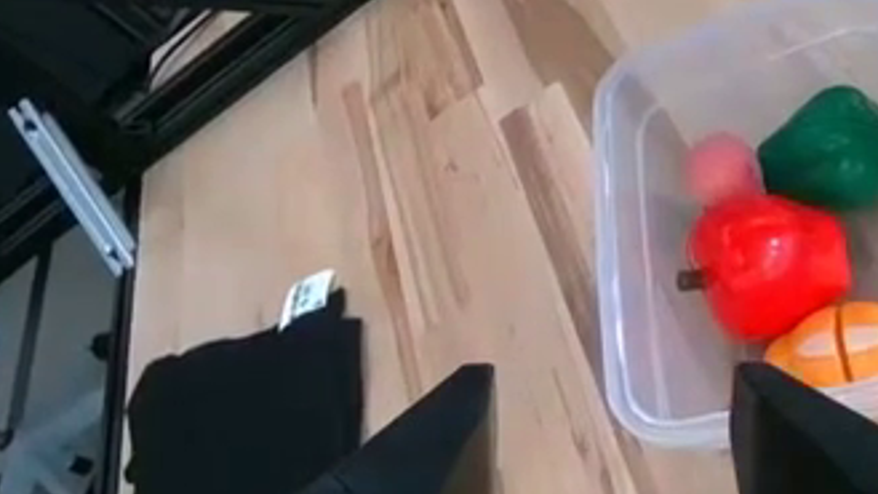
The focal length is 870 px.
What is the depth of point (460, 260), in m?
0.476
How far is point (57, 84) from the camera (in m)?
0.665
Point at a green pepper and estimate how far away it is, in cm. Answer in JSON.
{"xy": [831, 153], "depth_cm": 33.8}
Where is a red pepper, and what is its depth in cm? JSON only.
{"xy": [767, 247], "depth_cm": 31.8}
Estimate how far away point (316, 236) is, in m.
0.556
